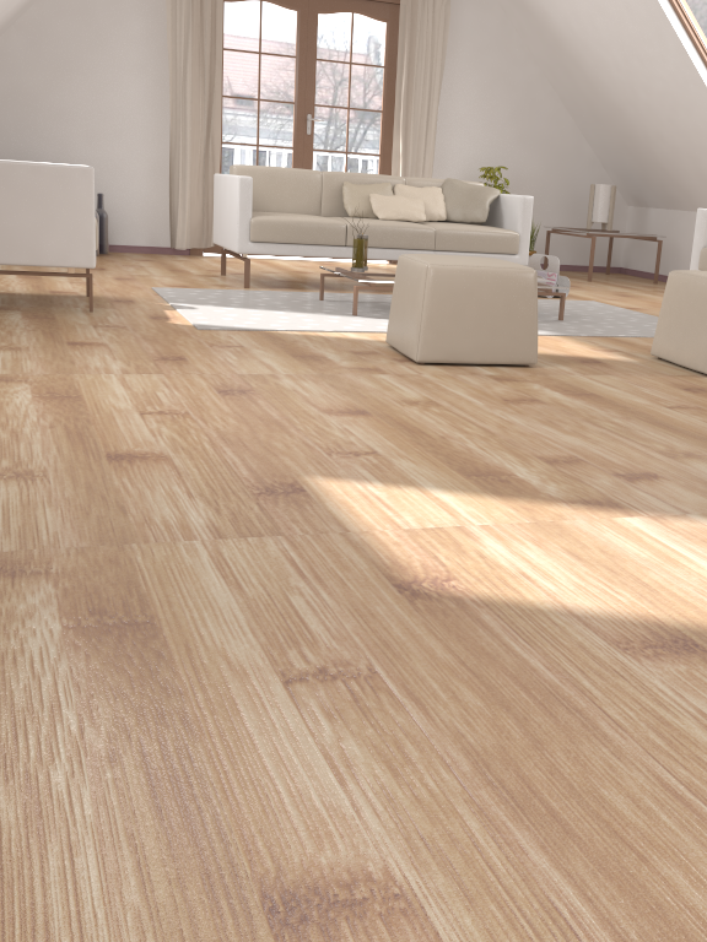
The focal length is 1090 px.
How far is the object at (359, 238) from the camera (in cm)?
571.3
